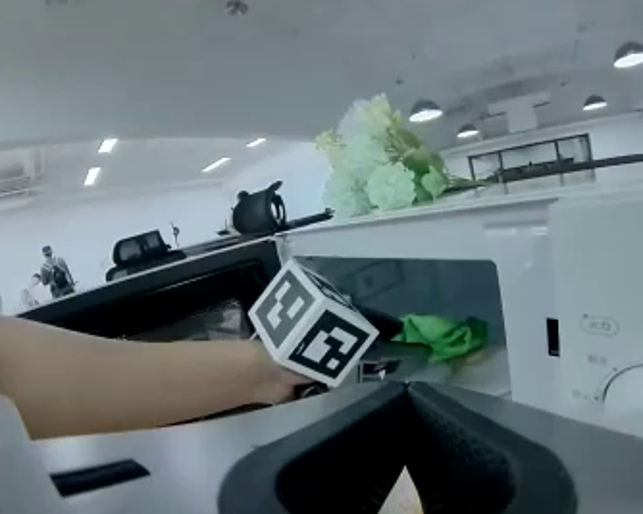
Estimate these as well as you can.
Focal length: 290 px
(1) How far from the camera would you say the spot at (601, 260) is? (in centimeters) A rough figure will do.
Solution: approx. 7 centimeters
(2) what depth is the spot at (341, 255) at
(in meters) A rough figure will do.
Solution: approx. 0.28 meters
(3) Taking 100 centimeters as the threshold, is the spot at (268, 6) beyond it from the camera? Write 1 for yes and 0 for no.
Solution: 1
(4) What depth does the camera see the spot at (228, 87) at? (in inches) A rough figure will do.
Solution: approx. 128 inches
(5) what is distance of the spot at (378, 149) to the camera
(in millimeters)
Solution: approx. 257 millimeters
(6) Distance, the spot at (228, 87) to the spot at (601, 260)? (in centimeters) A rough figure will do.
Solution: approx. 397 centimeters
